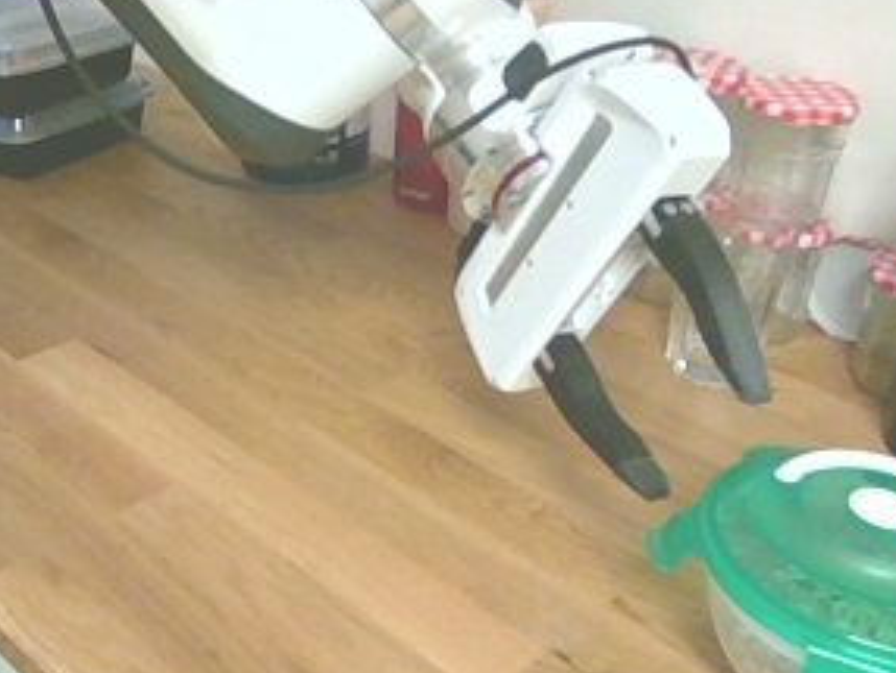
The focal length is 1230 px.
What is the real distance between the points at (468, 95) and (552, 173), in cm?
6.2
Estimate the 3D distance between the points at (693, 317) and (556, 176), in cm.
11.0
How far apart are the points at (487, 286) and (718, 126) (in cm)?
16.9
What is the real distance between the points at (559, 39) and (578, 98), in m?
0.029
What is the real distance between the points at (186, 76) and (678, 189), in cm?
23.9
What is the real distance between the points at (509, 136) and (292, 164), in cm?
11.5
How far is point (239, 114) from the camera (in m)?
0.612
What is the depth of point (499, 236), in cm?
66.3
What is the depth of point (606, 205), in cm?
58.7
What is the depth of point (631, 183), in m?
0.570
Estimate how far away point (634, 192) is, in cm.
56.9
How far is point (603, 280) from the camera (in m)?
0.636
